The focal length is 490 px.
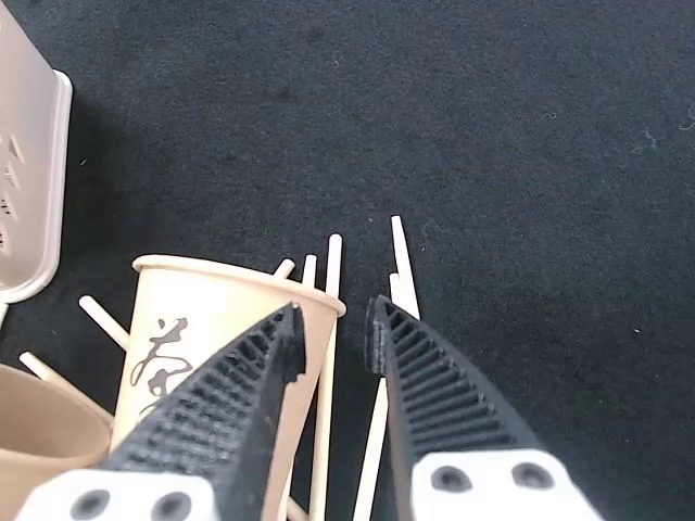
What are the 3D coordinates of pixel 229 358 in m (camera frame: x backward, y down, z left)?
(-0.104, 0.022, 0.023)

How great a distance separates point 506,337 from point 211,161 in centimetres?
16.5

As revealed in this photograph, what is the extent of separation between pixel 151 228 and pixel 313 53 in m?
0.131

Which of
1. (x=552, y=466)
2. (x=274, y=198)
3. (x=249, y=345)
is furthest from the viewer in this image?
(x=274, y=198)

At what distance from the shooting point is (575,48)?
10.30 inches

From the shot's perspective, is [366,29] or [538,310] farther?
[366,29]

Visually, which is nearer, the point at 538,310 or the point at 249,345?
the point at 249,345

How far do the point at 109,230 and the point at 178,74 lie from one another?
10.0cm

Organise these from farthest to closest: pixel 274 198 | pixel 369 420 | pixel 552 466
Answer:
pixel 274 198 > pixel 369 420 > pixel 552 466

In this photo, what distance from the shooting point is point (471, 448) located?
0.295 ft

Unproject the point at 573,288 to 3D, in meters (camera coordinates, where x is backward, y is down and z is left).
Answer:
(-0.211, 0.015, -0.099)

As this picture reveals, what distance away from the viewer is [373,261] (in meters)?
0.223

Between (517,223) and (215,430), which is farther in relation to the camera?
(517,223)

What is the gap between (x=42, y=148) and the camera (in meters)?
0.246

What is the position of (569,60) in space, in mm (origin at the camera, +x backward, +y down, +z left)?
(-259, -101, -119)

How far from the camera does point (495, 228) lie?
225 mm

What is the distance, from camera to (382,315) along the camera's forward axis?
0.130 m

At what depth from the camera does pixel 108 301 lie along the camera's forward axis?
227 mm

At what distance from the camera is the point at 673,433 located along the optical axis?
185mm

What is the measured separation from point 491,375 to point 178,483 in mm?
153

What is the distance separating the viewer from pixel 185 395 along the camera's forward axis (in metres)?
0.093

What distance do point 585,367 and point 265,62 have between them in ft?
0.727

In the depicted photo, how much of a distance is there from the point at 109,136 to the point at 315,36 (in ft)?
0.415
